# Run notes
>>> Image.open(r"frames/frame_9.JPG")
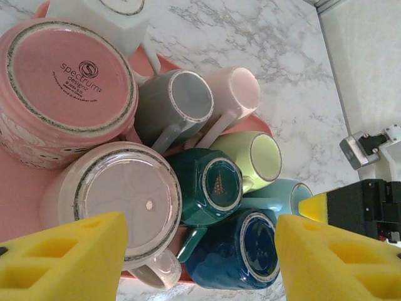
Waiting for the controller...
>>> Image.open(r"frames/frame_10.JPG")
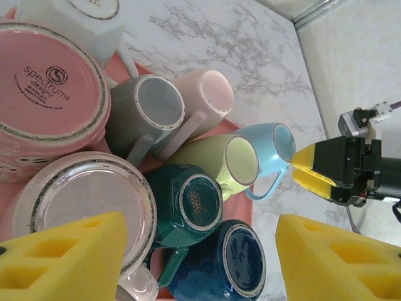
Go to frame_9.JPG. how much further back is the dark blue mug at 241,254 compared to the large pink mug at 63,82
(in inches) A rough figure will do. Approx. 3 inches.
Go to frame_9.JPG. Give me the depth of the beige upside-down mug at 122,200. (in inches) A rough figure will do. Approx. 6 inches.
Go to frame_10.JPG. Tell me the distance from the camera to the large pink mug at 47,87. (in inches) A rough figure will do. Approx. 6 inches.
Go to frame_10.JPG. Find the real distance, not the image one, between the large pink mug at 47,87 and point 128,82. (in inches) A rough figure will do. Approx. 3 inches.
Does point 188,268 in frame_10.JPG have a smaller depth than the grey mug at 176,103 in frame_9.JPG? Nope.
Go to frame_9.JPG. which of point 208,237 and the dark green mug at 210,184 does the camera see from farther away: Point 208,237.
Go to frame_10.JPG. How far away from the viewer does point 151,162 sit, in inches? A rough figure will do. Approx. 12 inches.
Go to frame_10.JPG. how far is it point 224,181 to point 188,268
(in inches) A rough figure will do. Approx. 4 inches.
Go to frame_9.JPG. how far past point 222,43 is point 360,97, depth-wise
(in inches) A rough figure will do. Approx. 12 inches.
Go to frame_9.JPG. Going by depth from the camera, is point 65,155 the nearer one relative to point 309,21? Yep.
